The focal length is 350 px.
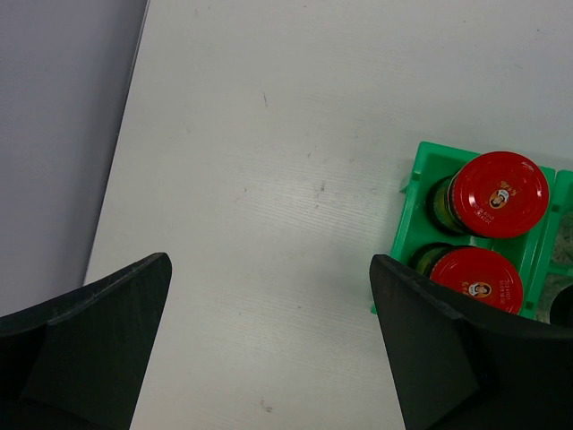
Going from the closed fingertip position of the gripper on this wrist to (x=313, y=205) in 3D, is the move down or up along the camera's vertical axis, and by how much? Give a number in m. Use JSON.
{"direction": "up", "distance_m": 0.035}

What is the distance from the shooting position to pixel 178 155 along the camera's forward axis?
460mm

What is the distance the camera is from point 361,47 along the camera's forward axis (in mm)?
420

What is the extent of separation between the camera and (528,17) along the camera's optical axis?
38.7 cm

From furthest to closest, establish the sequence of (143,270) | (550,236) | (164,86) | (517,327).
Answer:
(164,86) > (550,236) > (143,270) > (517,327)

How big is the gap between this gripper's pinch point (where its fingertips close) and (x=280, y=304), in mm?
290

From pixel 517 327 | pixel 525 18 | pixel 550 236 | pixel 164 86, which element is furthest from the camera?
pixel 164 86

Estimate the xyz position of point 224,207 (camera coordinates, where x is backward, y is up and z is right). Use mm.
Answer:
(-445, 17, -75)

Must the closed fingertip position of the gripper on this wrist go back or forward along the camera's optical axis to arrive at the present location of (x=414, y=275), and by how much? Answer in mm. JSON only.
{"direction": "back", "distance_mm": 36}

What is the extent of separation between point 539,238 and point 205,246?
0.36 m

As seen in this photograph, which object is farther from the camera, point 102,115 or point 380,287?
point 102,115

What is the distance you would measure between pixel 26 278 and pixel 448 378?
1.642 ft

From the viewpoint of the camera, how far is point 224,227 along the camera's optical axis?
44.4 centimetres

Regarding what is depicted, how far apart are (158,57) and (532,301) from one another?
51.4 cm

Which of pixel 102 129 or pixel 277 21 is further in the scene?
pixel 102 129

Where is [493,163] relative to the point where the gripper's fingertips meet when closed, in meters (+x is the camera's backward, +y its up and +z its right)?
(-0.111, 0.060, 0.163)

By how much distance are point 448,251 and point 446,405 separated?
0.22 m

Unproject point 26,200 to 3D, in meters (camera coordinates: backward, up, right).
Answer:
(-0.405, 0.024, -0.301)

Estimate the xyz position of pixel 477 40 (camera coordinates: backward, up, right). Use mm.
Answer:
(-396, 206, 223)

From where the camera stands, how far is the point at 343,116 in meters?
0.42

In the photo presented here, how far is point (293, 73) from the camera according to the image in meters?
0.43

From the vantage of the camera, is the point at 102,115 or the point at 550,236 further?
the point at 102,115

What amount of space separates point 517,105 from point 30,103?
54.0 centimetres

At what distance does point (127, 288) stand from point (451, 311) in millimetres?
93

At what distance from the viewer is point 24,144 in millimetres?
387

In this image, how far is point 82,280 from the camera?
19.78 inches

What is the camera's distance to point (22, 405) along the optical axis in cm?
6.8
